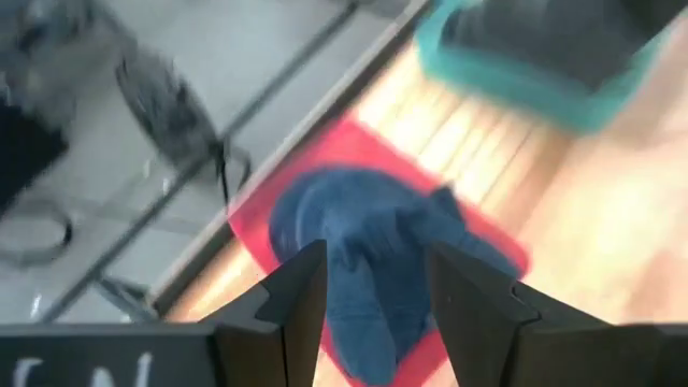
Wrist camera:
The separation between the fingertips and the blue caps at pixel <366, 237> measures 6.7 in.
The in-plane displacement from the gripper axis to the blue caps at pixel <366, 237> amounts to 0.2 in to the right and 2.8 in down.
